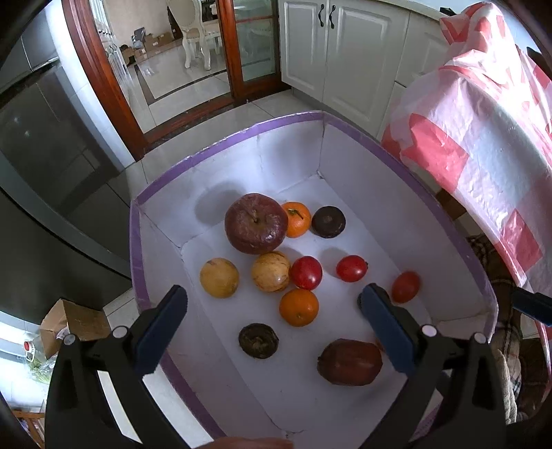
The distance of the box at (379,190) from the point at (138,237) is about 9.8 inches.
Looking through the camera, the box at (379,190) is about 8.5 inches away.
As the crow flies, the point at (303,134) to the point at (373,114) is 30.7 inches.
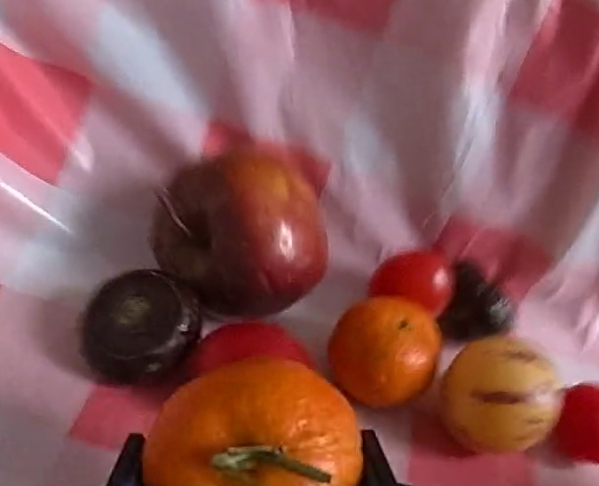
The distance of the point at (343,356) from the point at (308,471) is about 3.8 inches.
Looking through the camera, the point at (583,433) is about 7.3 inches away.
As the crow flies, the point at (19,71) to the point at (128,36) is 2.0 inches.
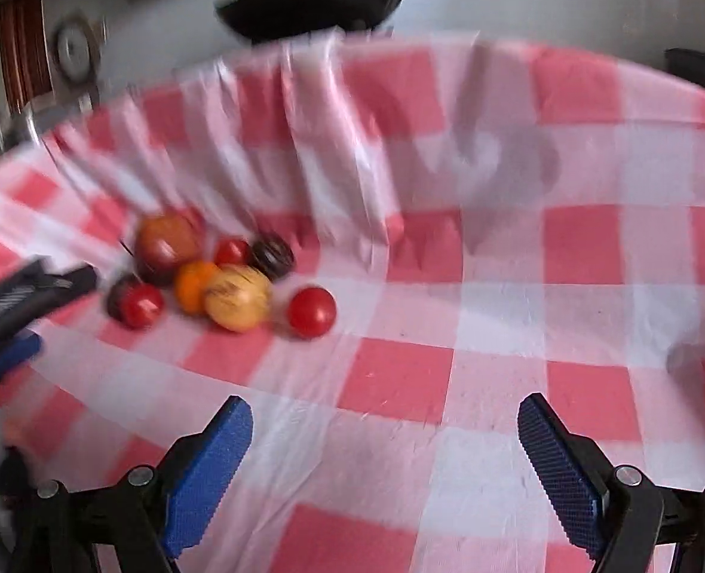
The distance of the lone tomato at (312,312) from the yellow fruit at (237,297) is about 1.9 inches.
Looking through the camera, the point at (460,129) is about 8.0 inches away.
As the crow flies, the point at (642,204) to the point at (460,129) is 5.1 inches.
